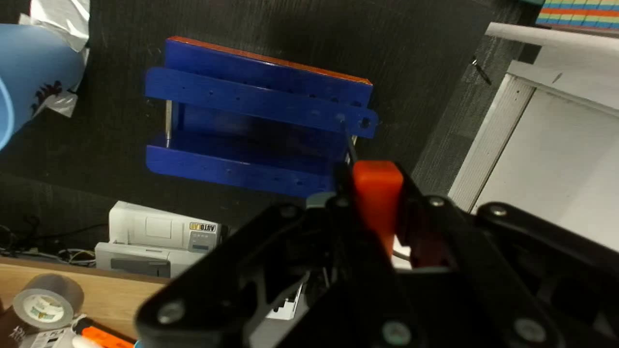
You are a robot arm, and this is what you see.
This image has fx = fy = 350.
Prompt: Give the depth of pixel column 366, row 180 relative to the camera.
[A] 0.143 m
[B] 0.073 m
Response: A

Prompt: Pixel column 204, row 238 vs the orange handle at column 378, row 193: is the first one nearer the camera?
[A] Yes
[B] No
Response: B

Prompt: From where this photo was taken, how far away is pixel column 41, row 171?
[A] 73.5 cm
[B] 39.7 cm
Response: B

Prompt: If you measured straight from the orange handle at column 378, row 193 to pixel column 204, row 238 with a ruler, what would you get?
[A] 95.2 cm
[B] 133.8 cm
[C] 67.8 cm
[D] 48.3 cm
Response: B

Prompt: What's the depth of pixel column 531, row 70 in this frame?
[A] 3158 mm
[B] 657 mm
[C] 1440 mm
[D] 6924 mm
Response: C

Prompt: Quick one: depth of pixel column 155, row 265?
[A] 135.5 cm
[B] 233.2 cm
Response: A

